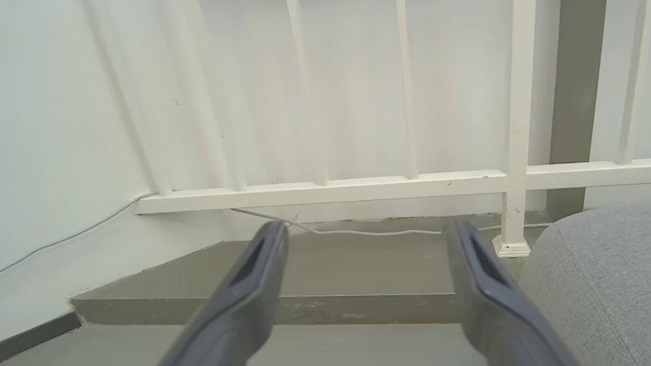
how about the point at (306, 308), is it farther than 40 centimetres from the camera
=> Yes
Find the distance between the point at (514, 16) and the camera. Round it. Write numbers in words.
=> Sixty-seven centimetres
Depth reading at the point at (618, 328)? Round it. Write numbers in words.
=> Thirty centimetres
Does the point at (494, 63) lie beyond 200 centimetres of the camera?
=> No
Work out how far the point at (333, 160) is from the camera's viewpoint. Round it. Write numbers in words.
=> One hundred eight centimetres
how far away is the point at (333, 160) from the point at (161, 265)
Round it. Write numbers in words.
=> Fifty-two centimetres
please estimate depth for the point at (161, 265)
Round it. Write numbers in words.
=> One hundred four centimetres
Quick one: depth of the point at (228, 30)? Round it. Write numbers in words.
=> One hundred one centimetres
